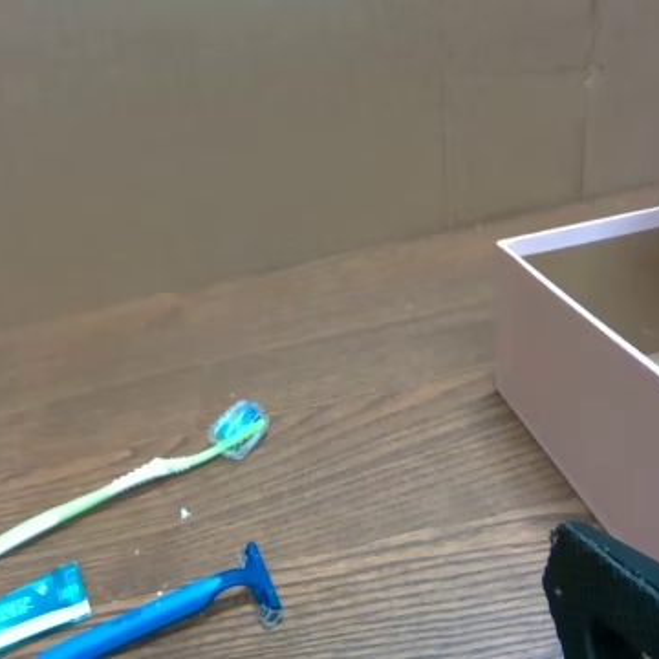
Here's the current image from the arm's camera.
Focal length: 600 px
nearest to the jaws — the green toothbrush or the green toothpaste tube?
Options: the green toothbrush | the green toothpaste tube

the green toothpaste tube

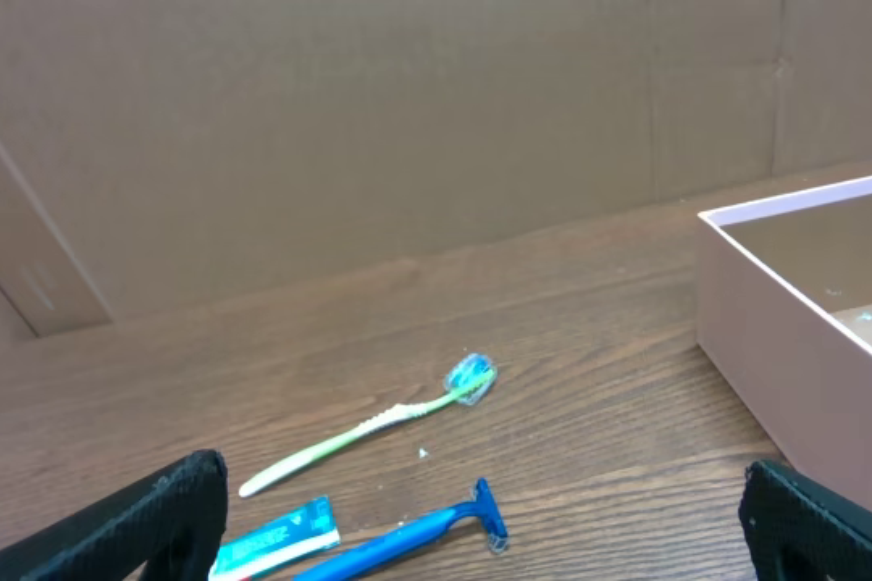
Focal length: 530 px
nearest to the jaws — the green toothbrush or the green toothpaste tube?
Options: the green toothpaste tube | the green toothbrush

the green toothpaste tube

